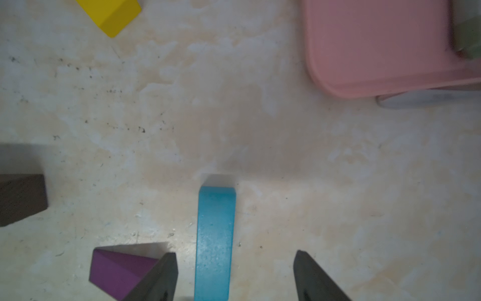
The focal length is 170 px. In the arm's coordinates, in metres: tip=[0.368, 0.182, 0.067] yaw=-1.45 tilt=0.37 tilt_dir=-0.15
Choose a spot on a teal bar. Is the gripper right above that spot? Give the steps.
Teal bar: at (214, 242)
Going straight down, the gripper lands at: (233, 220)
Offset right in the picture ≈ -0.015 m
Offset up in the picture ≈ -0.015 m
Picture right, in the arm's axes = (cos(yaw), sin(yaw)) = (cos(-1.45), sin(-1.45)) = (0.121, -0.993)
Picture up, in the arm's axes = (-sin(yaw), cos(yaw)) = (0.993, 0.121)
Move = offset right * picture right + offset up * picture up = -0.015 * (0.121, -0.993) + (-0.015) * (0.993, 0.121) = (-0.017, 0.013) m
Target = tip + move = (0.368, 0.182) + (-0.017, 0.013) = (0.351, 0.195) m
Length of the move = sqrt((-0.017)^2 + 0.013^2) = 0.021 m
Lined up (within 0.02 m)? 0.021 >= 0.02, so no
